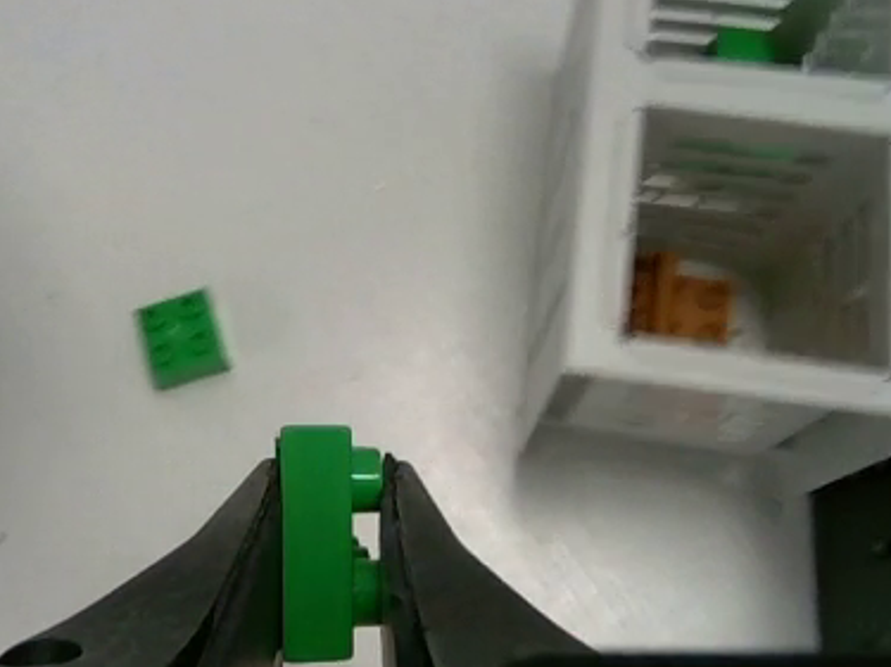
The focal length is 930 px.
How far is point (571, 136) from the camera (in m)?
0.313
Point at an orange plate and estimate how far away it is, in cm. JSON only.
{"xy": [683, 300], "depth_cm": 36.0}
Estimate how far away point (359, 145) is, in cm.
42.5
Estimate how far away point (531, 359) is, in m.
0.363
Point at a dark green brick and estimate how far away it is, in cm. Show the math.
Location: (319, 566)
Opposite edges: (329, 425), (333, 660)
Apparent size = √((333 - 329)² + (660 - 425)²) = 235 px
Physical size ≈ 3.2 cm
Depth = focal length · physical size / apparent size = 930 · 3.2 / 235 = 12.7 cm
